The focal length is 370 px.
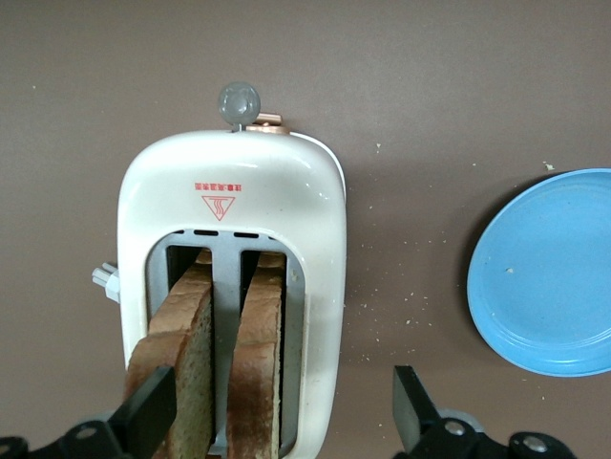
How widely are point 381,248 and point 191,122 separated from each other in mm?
213

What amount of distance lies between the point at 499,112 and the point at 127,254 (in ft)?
1.035

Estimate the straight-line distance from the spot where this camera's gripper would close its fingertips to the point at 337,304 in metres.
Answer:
0.056

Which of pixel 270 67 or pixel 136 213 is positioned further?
pixel 270 67

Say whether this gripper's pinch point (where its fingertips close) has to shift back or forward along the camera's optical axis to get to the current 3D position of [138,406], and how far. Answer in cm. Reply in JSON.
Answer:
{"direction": "back", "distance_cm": 4.5}

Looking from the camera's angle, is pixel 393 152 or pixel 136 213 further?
pixel 393 152

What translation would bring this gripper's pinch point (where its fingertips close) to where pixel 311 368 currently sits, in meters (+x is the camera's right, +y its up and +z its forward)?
(0.012, -0.014, 0.045)

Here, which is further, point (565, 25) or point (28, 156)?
point (28, 156)

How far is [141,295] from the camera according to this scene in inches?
8.12

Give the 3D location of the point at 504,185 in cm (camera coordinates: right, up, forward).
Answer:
(17.9, 4.5, 33.6)

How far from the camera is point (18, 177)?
0.362 m

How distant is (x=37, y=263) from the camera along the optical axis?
38.2 cm

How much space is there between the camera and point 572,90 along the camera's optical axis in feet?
1.032

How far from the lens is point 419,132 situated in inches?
12.99

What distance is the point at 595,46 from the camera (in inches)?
12.05

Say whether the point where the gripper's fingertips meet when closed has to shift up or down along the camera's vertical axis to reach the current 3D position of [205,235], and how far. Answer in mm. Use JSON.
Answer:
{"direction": "up", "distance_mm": 61}

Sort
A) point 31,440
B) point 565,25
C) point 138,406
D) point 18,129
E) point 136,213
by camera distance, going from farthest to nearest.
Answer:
point 31,440 → point 18,129 → point 565,25 → point 136,213 → point 138,406

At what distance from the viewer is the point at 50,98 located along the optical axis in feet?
1.122

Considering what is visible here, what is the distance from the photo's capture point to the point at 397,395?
0.139m

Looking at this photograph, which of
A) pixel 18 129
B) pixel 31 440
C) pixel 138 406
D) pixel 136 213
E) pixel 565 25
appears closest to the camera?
pixel 138 406

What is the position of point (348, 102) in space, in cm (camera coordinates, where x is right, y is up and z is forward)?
(3.6, 11.6, 32.8)

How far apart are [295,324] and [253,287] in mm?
32

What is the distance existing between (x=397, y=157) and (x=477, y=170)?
0.242 feet

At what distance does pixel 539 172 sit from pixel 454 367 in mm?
209

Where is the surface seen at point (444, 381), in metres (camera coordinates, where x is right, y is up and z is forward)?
(0.143, -0.155, 0.388)

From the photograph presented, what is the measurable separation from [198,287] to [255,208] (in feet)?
0.175

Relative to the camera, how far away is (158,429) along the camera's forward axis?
0.134 m
